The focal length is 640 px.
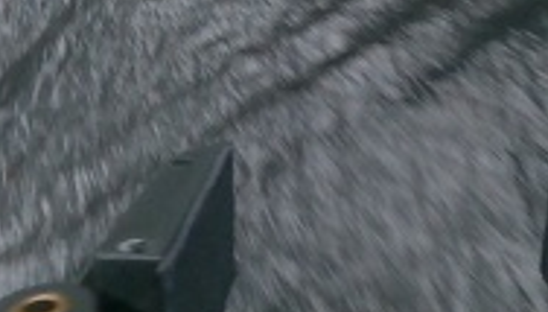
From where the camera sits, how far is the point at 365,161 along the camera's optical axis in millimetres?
162

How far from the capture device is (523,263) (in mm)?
144

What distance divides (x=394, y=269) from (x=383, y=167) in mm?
26

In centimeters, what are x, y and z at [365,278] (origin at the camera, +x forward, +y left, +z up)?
(15.0, -2.2, -2.9)

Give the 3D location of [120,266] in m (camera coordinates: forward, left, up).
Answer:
(0.068, 0.016, -0.012)

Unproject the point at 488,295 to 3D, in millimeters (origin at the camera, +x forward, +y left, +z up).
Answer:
(143, -50, -32)

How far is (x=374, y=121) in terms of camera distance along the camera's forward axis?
0.547 ft

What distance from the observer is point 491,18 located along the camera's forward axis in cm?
17.4

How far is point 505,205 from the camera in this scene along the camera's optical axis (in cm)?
15.1

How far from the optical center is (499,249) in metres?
0.147

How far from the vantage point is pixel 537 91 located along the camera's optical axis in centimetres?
16.1

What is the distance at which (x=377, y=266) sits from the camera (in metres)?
0.151

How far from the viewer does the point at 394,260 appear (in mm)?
151
